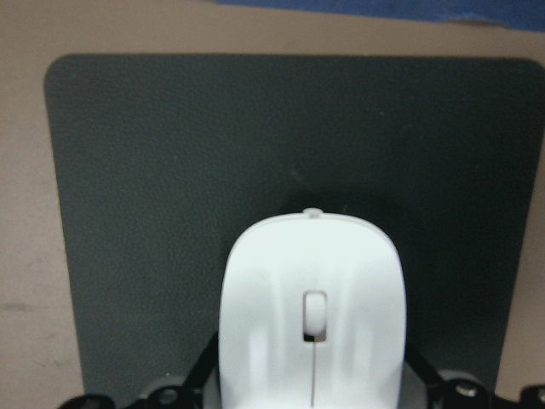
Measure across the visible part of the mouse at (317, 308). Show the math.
Actual span ~ 5.6 cm
Edge pixels: (220, 308), (405, 308)
Span in the image = 405 - 220 = 185 px
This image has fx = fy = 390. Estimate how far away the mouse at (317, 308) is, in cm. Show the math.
Distance from the camera = focal length * actual span / span in the image = 390 * 5.6 / 185 = 11.8 cm
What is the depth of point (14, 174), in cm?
13.7
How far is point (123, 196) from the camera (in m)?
0.14
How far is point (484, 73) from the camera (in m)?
0.12
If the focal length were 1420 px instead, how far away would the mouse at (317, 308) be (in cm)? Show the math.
Distance from the camera = focal length * actual span / span in the image = 1420 * 5.6 / 185 = 43.0 cm
